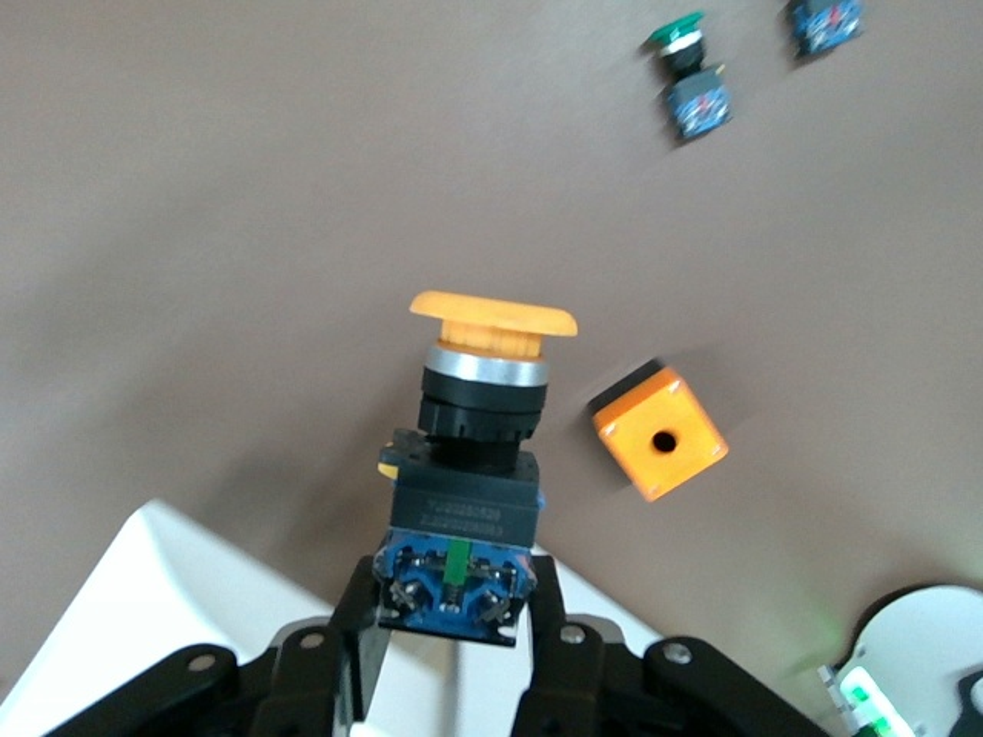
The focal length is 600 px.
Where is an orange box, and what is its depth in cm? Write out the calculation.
Pixel: (653, 426)
Endpoints: (623, 380), (687, 477)
Apparent size = √((687 - 623)² + (477 - 380)²) = 116 px
Real size ≈ 9.7 cm
Depth = focal length · real size / apparent size = 600 · 9.7 / 116 = 50.2 cm
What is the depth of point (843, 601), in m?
0.586
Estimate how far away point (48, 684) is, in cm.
33.7
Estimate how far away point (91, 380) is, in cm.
51.4
